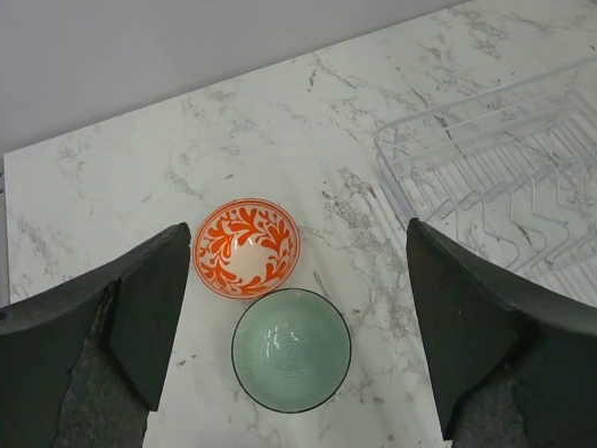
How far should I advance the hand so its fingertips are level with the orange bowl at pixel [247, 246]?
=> 189 mm
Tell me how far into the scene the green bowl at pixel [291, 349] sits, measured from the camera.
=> 454 mm
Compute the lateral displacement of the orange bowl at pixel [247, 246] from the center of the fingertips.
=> 61 mm to the left
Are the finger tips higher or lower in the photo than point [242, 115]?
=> lower
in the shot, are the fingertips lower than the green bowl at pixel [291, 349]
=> no
